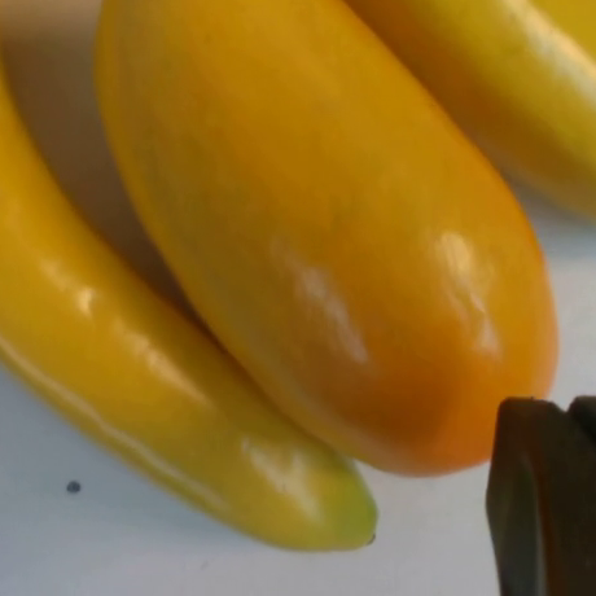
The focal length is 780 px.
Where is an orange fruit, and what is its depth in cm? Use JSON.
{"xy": [333, 235], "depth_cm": 12.6}
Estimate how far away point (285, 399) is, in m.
0.147
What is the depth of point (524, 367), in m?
0.136
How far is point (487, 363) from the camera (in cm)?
13.1
